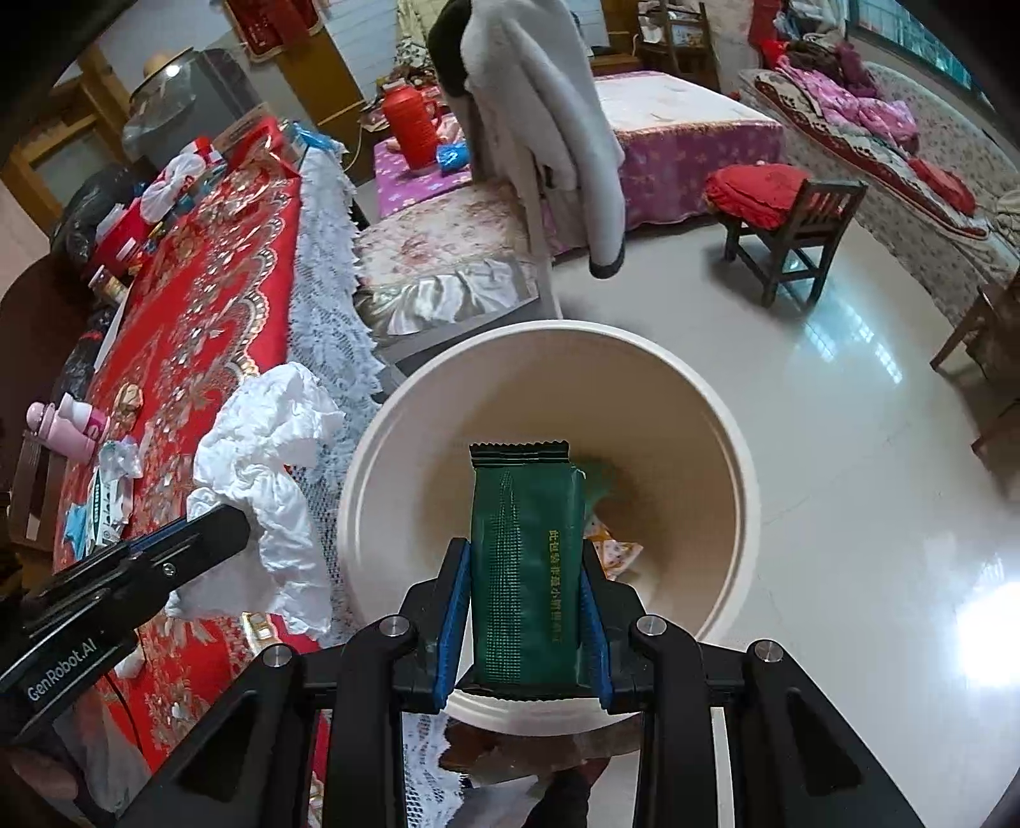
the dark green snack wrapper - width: 3 cm
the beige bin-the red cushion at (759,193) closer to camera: the beige bin
